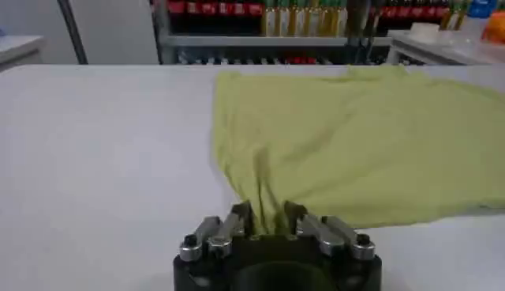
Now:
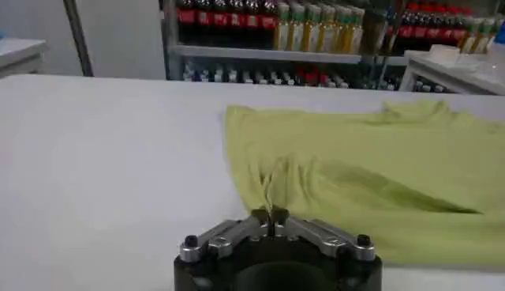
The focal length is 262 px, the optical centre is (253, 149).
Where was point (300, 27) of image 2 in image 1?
[286, 12]
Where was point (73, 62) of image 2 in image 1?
[70, 57]
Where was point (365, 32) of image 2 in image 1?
[349, 14]
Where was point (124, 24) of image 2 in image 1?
[117, 18]
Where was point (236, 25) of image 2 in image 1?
[224, 13]
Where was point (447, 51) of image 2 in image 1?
[427, 28]
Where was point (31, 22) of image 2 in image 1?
[26, 20]
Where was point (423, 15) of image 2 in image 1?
out of view
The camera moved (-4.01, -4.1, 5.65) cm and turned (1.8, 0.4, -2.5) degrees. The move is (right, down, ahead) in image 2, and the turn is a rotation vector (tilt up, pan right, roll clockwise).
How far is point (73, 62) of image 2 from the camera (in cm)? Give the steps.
Same point in image 1: (70, 57)
Lens distortion: small
With the camera's turn undone = (70, 57) rotated by (-1.8, -0.4, 2.5) degrees = (73, 58)
Parallax in y = 58 - 62 = -4 px, too small to triangulate
Depth ≈ 165.7 cm
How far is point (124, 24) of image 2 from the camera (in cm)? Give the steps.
Same point in image 1: (117, 18)
Lens distortion: small
With the camera's turn undone = (117, 18) rotated by (-1.8, -0.4, 2.5) degrees = (122, 22)
Parallax in x = 122 - 124 = -2 px, too small to triangulate
Depth ≈ 157.7 cm
